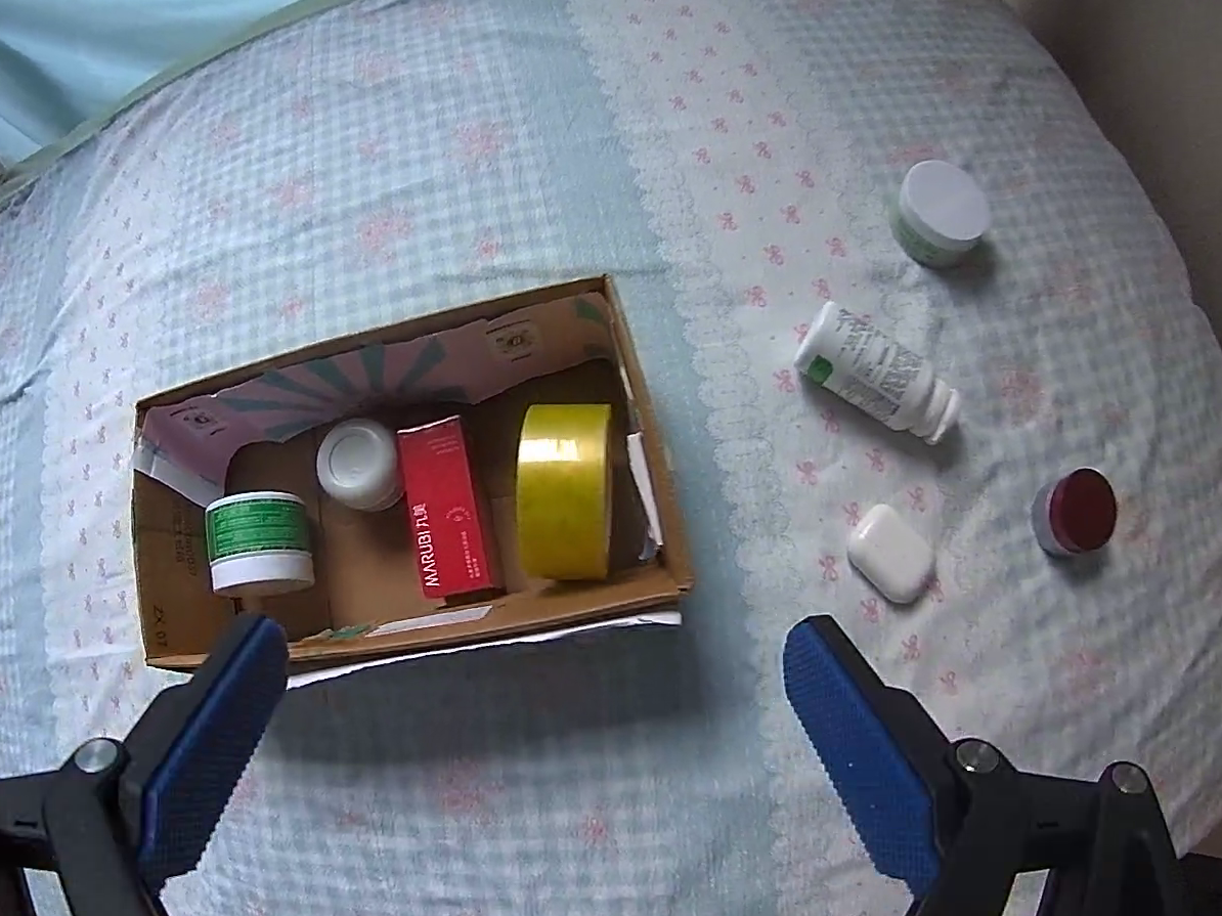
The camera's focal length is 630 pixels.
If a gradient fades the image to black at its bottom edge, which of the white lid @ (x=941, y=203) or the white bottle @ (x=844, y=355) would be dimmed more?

the white bottle

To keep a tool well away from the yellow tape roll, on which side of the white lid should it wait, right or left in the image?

right

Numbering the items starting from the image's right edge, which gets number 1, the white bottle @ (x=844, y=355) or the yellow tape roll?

the white bottle

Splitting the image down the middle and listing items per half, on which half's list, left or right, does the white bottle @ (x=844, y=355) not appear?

left

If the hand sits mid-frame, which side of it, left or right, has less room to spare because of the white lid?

right

